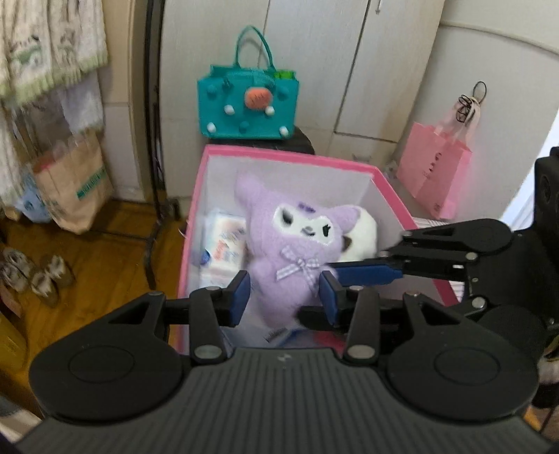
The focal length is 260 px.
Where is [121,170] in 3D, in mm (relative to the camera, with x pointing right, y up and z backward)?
(-766, 212, -1058)

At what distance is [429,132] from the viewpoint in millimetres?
807

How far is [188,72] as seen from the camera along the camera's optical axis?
2.493ft

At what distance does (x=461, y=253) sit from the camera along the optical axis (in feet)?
0.44

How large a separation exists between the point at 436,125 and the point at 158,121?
1.08 metres

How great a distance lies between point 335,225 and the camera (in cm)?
18.9

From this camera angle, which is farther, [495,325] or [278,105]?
[278,105]

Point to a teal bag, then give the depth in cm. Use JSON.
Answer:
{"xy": [248, 101], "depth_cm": 67.2}

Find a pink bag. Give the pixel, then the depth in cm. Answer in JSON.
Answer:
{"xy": [433, 175], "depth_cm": 79.8}

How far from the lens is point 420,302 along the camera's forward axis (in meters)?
0.09

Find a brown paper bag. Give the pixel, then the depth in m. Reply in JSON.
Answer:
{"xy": [73, 185], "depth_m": 0.734}

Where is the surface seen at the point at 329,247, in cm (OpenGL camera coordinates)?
(3.2, -2.2, -17.5)

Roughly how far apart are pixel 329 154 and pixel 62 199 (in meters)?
1.11

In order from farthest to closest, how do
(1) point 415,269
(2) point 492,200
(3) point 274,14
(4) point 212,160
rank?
1. (3) point 274,14
2. (2) point 492,200
3. (4) point 212,160
4. (1) point 415,269

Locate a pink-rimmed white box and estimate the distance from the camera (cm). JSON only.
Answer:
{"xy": [290, 157], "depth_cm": 27.7}

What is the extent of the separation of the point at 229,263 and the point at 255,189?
112 mm

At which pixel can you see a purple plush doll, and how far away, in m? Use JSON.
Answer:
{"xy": [297, 244], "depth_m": 0.161}

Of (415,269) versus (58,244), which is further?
(58,244)

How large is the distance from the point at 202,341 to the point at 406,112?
47.61 inches

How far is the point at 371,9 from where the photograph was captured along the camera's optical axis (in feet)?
2.24

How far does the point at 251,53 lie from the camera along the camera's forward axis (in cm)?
75.8

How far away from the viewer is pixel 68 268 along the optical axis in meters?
0.80
